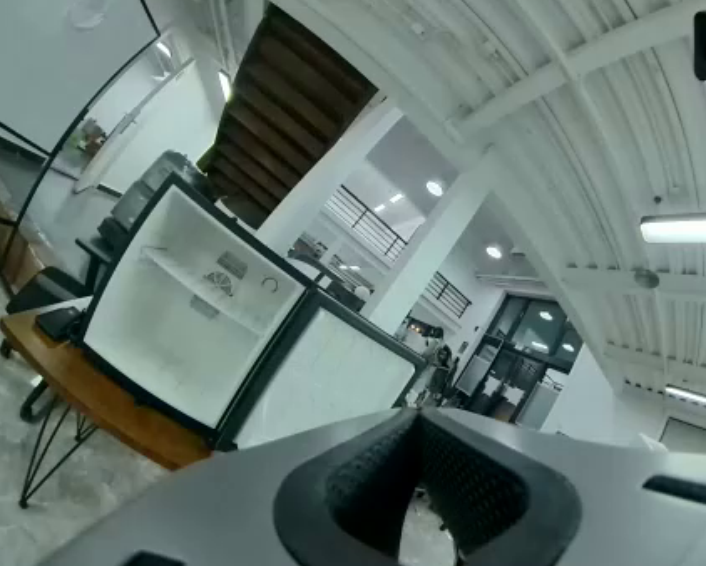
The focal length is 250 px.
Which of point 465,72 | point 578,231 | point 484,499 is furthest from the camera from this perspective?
point 578,231

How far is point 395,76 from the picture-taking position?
1432 mm

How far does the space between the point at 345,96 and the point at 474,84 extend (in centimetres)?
115.5

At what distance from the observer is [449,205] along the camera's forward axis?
5.347ft

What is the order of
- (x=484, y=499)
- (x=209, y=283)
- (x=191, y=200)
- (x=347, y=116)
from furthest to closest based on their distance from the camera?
1. (x=347, y=116)
2. (x=209, y=283)
3. (x=191, y=200)
4. (x=484, y=499)

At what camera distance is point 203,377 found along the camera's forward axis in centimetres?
71.8

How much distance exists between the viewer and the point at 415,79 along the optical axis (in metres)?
1.45

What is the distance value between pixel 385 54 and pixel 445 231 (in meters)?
1.32

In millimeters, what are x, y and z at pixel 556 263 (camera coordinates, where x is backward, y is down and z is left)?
(-2005, -211, -2018)

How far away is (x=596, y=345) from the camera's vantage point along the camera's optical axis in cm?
238.1

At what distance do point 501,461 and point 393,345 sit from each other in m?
0.60

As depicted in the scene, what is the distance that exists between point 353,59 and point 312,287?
1.87 m

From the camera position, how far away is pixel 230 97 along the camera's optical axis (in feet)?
7.86

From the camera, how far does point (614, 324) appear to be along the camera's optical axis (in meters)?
2.04

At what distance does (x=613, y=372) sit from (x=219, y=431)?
5.12 m

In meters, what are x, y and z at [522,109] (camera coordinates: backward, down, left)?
(-1.215, -1.170, -1.037)

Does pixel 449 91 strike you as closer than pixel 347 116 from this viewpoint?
Yes

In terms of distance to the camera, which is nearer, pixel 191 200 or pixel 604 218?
pixel 191 200

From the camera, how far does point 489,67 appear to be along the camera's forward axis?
113.1cm

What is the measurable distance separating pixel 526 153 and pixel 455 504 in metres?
2.13

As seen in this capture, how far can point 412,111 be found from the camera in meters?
1.62

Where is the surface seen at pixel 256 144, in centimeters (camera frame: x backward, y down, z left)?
(-273.1, -154.7, 114.9)

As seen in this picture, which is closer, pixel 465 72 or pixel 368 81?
pixel 465 72
